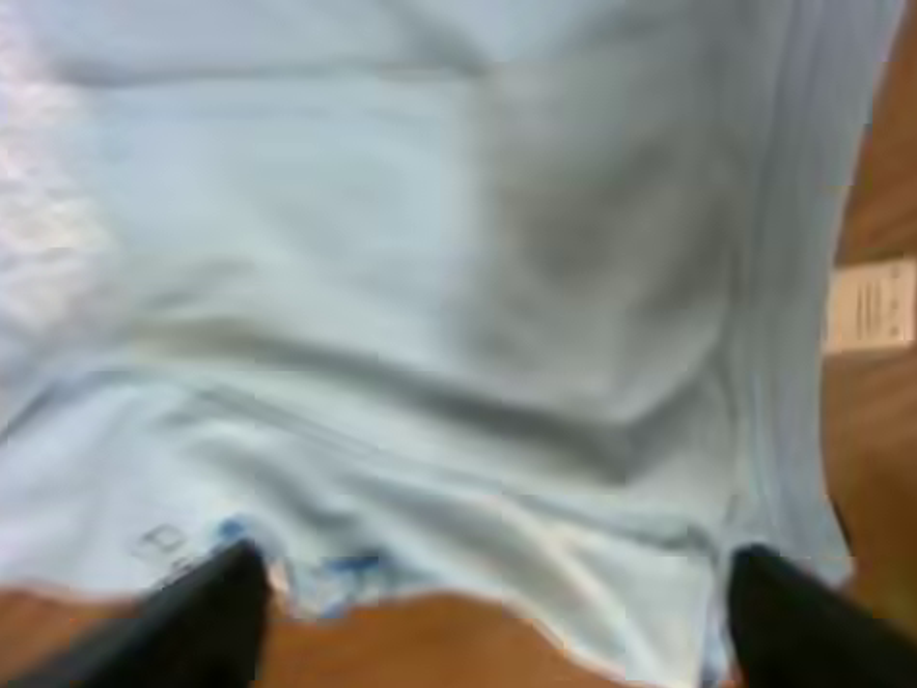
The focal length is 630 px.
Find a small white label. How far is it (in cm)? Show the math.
Pixel: (873, 296)
Endpoints: (829, 307), (916, 307)
Apparent size = 916 - 829 = 87 px
True size ≈ 2.3 cm
Depth = focal length · true size / apparent size = 630 · 2.3 / 87 = 16.7 cm
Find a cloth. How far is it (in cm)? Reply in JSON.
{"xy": [358, 263], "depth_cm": 19.4}
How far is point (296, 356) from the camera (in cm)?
21.6
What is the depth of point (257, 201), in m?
0.191
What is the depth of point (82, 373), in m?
0.238
